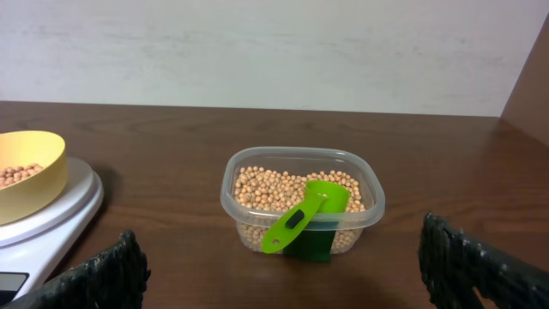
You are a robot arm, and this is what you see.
Under 80mm from my fingertips to the scoop at pixel (x=285, y=233)? Return a boolean.
false
Which side would I find the scale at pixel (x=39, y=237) on relative to my fingers, left or right?
left
Would lining up on the yellow bowl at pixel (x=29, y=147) mean heading right? Return a boolean.
false
